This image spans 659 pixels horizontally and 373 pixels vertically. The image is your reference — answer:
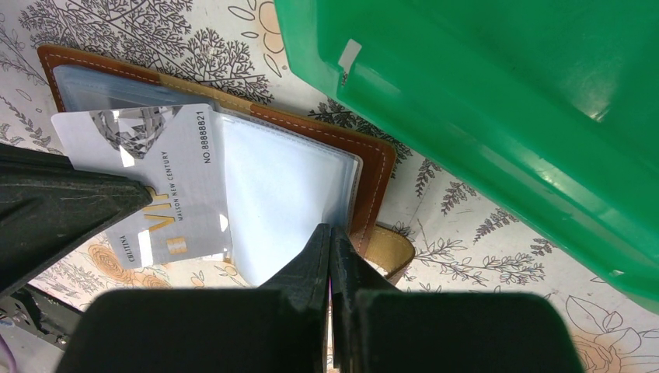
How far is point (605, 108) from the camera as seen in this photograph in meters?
0.10

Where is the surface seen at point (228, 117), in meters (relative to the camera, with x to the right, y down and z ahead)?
(-0.041, -0.029, 0.132)

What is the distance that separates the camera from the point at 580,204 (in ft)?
0.23

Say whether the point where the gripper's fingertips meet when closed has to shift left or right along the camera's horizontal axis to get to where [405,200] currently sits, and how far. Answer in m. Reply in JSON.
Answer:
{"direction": "right", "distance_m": 0.030}

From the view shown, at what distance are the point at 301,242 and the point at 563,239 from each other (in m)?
0.10

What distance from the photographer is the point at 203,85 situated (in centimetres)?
13.5

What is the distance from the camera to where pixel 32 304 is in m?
0.34

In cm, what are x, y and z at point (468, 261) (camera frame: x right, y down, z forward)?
(5.8, 3.0, 14.3)

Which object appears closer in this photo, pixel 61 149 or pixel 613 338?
pixel 613 338

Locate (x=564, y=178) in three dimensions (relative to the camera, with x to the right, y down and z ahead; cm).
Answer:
(4.7, -0.2, 6.8)

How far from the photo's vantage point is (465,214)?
0.13 metres

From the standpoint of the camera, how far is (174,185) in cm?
14.6

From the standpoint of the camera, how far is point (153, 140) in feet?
0.43

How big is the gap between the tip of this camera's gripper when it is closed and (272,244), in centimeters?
3.2

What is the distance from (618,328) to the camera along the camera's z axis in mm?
138

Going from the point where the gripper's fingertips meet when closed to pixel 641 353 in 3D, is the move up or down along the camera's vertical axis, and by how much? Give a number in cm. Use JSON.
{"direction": "down", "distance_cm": 5.1}

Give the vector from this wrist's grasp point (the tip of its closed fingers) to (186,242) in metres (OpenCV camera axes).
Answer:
(-0.072, 0.008, 0.018)

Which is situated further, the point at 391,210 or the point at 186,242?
the point at 186,242

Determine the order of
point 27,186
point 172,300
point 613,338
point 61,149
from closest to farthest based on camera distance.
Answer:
point 172,300, point 27,186, point 613,338, point 61,149

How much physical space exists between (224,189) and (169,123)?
0.124 feet

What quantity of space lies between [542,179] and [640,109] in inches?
2.05

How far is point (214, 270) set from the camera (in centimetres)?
20.8

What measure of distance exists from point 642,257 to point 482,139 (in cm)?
4.6

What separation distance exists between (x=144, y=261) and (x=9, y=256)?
5.0 cm

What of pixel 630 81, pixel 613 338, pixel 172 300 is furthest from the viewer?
pixel 613 338

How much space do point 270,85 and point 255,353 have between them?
0.366 feet

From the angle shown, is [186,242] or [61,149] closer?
[186,242]
